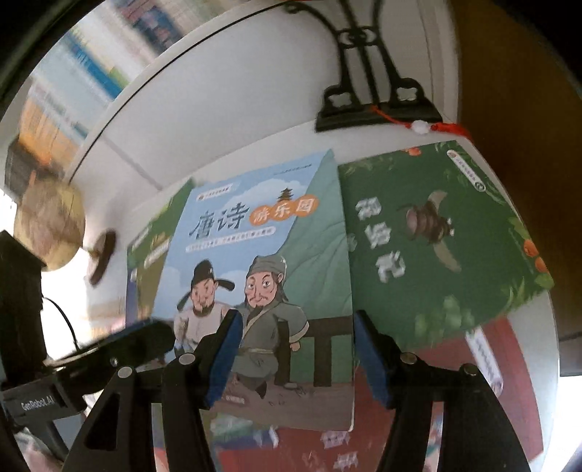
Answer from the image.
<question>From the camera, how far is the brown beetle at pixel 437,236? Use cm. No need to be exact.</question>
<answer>About 13cm.</answer>
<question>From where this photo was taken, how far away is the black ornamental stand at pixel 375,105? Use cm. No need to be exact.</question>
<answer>Estimated at 20cm.</answer>
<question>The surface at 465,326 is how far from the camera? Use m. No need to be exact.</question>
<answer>About 0.10m from the camera.</answer>
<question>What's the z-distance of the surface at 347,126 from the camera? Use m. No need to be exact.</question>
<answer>I'd say 0.23m.</answer>
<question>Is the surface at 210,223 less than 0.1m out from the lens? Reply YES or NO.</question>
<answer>NO</answer>
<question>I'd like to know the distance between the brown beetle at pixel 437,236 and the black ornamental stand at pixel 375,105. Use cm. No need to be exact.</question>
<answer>Best guess: 18cm.</answer>
